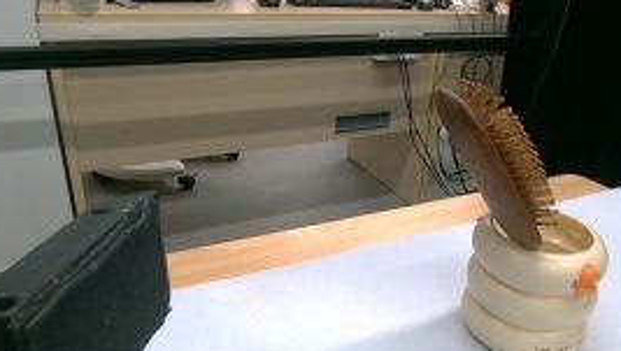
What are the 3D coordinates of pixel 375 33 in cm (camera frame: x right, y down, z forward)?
(20.6, -44.3, 156.7)

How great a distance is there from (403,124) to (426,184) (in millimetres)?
286

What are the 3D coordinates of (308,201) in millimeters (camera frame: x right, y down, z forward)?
(-4, 99, 1958)

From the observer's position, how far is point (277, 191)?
2.034 m

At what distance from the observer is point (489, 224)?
0.389 metres

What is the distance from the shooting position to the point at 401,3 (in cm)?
172.2

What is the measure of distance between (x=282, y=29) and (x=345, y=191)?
0.810 metres

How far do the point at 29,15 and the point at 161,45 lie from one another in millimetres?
382

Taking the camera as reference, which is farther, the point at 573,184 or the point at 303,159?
the point at 303,159

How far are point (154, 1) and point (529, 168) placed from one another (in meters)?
1.432

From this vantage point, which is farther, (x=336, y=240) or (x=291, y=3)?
(x=291, y=3)

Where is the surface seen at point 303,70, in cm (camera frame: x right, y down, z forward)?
(-1.8, -32.0, 155.4)

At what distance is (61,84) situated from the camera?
4.359ft

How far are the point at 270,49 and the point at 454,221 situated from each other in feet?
2.281

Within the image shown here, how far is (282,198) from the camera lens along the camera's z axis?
1.980 m

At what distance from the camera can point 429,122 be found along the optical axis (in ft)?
5.927

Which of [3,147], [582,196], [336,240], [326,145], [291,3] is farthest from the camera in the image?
[326,145]

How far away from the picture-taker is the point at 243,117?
61.15 inches

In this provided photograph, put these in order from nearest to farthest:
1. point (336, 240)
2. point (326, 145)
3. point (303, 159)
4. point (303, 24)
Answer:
point (336, 240), point (303, 24), point (303, 159), point (326, 145)

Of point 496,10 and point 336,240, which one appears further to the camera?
point 496,10

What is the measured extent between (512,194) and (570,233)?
121mm

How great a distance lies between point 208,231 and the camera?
5.716 ft

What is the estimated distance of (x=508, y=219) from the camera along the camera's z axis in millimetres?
347
